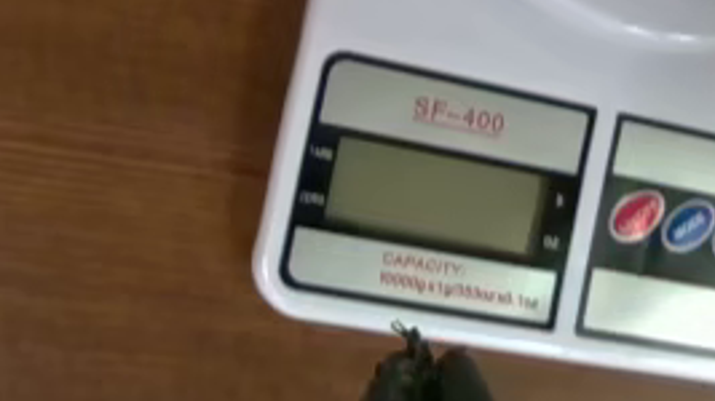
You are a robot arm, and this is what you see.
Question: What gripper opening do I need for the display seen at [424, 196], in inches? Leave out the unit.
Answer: 0.8

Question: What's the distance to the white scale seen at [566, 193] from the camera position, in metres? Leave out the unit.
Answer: 0.215

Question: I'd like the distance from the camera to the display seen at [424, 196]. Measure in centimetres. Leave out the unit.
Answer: 20.7

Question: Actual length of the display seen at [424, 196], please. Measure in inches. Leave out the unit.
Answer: 2.0

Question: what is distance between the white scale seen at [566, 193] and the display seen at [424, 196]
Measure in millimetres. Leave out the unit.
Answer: 36

